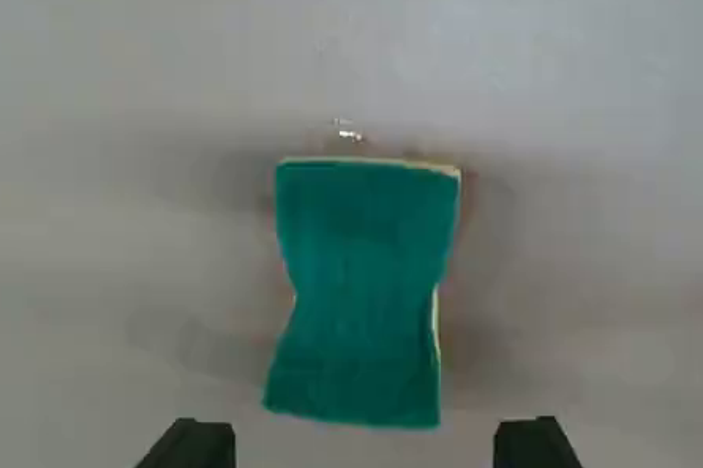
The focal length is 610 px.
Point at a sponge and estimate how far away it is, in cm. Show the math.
Pixel: (365, 225)
Endpoints: (347, 422), (369, 159)
Span in the image = √((369 - 347)² + (422 - 159)²) = 264 px
Actual span ≈ 10.1 cm
Distance = focal length × actual span / span in the image = 610 × 10.1 / 264 = 23.3 cm
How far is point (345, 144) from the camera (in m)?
0.247
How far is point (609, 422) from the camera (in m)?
0.271
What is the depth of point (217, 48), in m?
0.241
